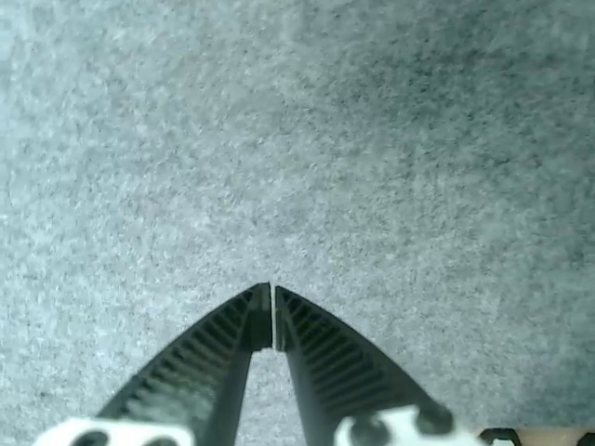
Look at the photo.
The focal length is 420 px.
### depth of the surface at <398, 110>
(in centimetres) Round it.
About 20 centimetres

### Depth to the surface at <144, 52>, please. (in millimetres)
About 208 millimetres

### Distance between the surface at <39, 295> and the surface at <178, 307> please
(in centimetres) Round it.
About 8 centimetres

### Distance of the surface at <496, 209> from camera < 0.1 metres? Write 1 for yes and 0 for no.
0

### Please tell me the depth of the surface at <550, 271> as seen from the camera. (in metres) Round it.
About 0.22 metres

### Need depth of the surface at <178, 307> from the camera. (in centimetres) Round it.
About 24 centimetres

